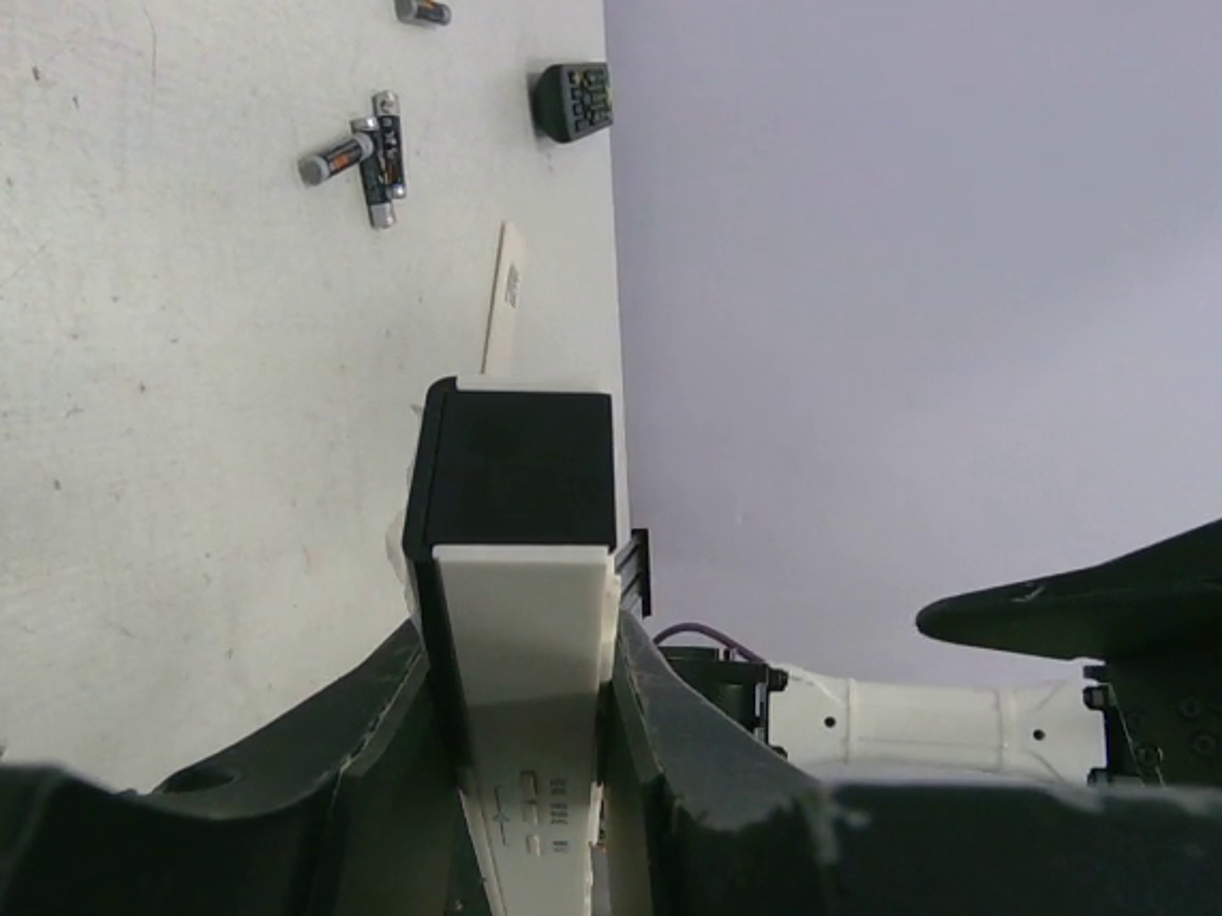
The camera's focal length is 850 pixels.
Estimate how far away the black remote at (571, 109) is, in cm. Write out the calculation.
Physical size: about 4.6 cm
Edges: (569, 64), (573, 139)
Size in the image = sqrt((573 - 569)^2 + (139 - 64)^2) = 75 px
Depth = focal length * physical size / size in the image = 850 * 4.6 / 75 = 52.1 cm
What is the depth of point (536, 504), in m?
0.091
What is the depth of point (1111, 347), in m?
0.704
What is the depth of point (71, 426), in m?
0.215
